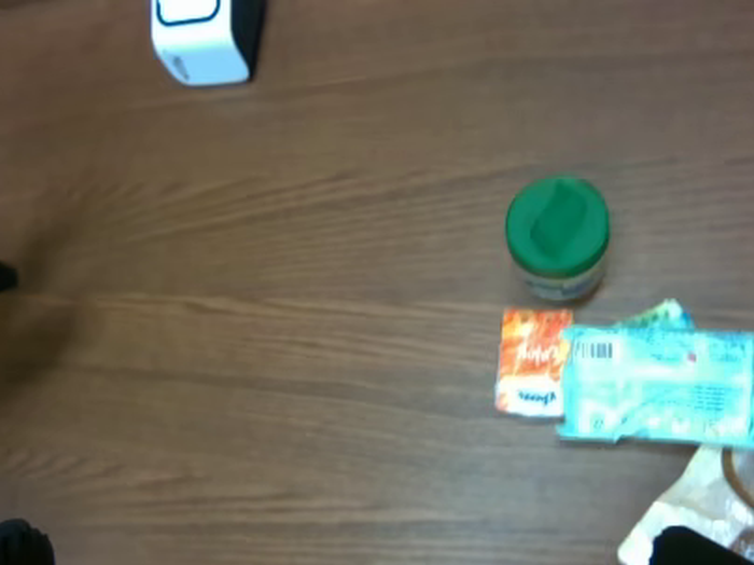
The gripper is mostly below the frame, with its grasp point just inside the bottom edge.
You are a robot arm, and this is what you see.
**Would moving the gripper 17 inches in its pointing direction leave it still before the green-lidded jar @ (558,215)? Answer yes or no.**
No.

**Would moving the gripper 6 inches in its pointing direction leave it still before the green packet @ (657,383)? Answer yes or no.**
Yes.

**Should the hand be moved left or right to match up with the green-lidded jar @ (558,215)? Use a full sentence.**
Compared with the jaws, the green-lidded jar @ (558,215) is off to the right.

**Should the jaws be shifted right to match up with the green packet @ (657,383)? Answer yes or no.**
Yes.

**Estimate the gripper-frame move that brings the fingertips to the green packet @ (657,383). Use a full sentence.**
Move the gripper 7.5 inches right, 4.7 inches down and 10.6 inches forward.

